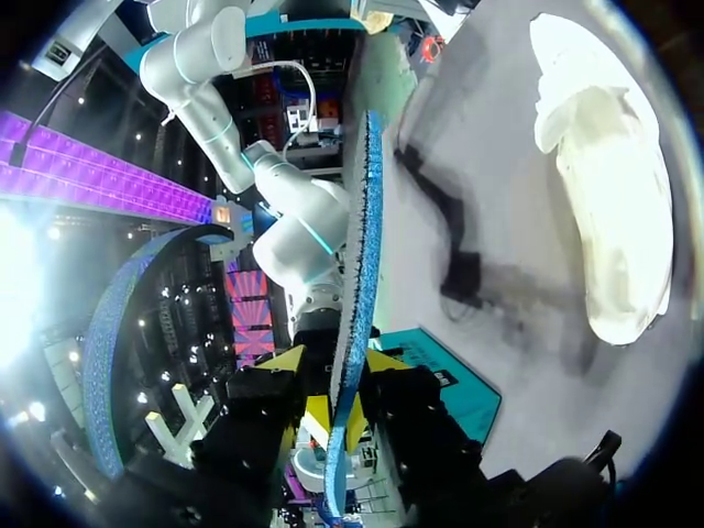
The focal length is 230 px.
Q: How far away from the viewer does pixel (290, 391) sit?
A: 73 mm
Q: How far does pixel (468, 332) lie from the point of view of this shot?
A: 387 mm
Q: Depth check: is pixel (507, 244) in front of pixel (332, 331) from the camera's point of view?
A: No
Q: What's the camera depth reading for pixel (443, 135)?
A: 382 mm
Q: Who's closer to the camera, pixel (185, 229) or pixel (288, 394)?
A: Pixel (288, 394)
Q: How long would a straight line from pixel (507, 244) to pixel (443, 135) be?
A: 254 mm
